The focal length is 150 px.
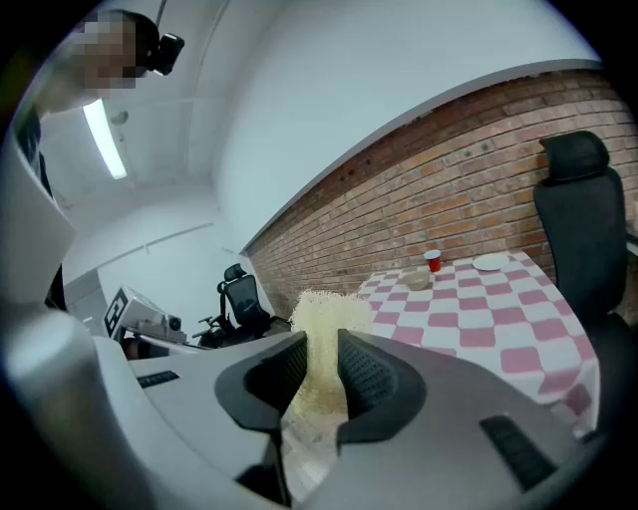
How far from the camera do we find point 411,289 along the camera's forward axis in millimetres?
573

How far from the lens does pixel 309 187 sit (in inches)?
39.43

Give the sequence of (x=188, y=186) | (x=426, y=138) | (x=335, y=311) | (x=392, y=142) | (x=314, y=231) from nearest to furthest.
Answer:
(x=335, y=311), (x=426, y=138), (x=392, y=142), (x=314, y=231), (x=188, y=186)

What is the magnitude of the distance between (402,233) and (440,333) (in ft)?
1.883

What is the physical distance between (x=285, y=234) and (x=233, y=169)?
1.208m

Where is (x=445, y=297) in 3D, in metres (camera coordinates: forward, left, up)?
(0.428, -0.426, -0.143)

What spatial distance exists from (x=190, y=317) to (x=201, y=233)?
60.45 inches

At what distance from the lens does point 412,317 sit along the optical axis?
1.398 feet

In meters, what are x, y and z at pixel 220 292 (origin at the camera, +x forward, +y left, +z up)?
(1.868, 1.419, -0.511)

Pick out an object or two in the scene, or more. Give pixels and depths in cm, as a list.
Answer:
- pale yellow sponge [321, 339]: 10.5 cm

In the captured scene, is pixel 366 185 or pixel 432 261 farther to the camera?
pixel 366 185

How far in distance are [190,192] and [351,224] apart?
331.4 centimetres

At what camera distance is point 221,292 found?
6.112 feet

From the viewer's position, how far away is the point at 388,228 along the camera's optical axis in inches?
31.99

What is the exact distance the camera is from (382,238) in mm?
859

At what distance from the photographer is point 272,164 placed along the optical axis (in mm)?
1103

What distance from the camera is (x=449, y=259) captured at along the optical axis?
630 mm

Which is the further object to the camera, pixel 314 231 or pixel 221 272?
pixel 221 272
